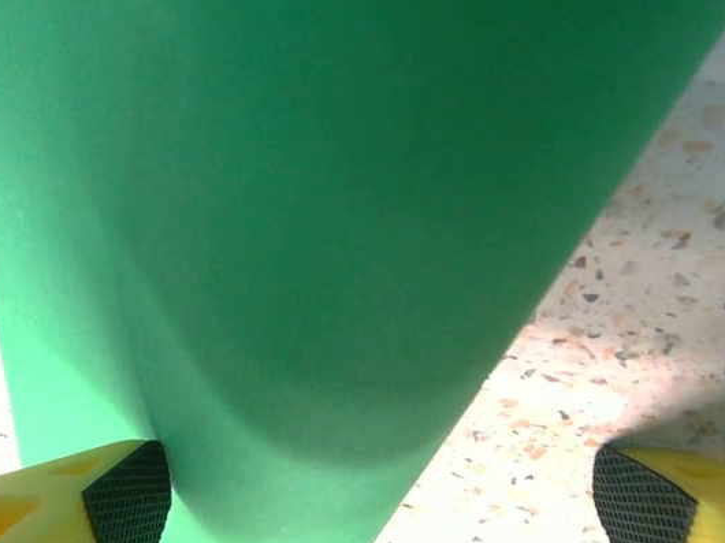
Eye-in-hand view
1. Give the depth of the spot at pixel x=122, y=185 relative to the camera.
~0.076 m.
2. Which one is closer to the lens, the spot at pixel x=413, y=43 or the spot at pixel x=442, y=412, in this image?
The spot at pixel x=413, y=43.
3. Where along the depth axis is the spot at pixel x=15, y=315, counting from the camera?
~0.105 m.
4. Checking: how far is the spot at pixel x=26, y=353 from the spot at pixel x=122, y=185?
~0.058 m.
